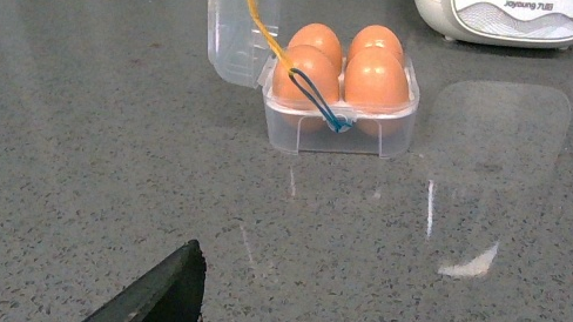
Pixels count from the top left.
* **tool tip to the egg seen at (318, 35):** 244 mm
